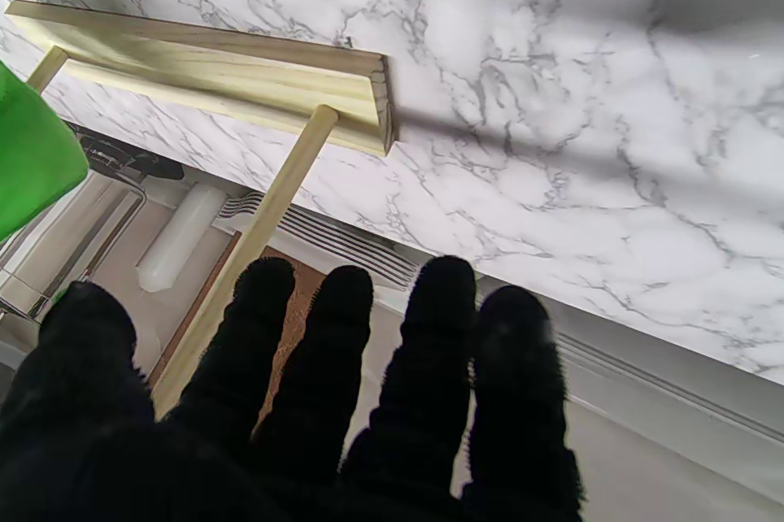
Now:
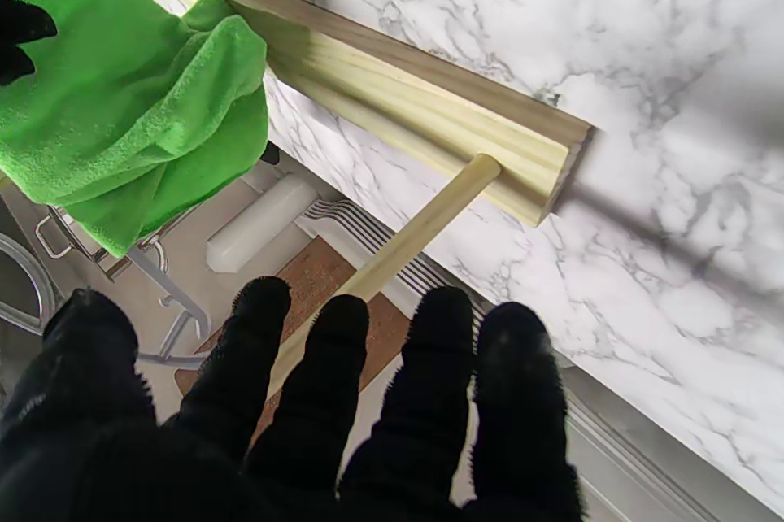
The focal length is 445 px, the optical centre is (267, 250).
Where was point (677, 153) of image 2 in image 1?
[443, 56]
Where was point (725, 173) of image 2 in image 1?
[479, 61]
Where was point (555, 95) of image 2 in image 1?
[347, 38]
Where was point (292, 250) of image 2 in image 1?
[217, 251]
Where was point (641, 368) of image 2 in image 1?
[522, 254]
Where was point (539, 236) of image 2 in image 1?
[397, 164]
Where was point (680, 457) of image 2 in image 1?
[590, 324]
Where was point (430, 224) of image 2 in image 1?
[291, 175]
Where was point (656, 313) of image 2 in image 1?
[503, 198]
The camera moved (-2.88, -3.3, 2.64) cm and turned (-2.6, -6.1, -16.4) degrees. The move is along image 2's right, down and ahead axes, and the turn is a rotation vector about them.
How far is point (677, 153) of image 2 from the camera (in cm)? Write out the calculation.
Same point in image 1: (443, 56)
Lens distortion: small
Corrected for the turn = (443, 56) rotated by (2.6, 6.1, 16.4) degrees = (559, 89)
Disparity in x = 559 - 677 = -118 px
Pixels from centre = 559 - 267 = 292 px
Depth = (focal length × move right - pixels from centre × move ahead) / disparity = (445 × (-2.88) - 292 × 2.64) / (-118) = (-1281.6 - 770.88) / (-118) = -2052.48 / (-118) = 17.4 cm
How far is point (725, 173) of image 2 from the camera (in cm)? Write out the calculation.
Same point in image 1: (479, 61)
Lens distortion: too large to triangulate
Depth by eye ≈ 15.9 cm
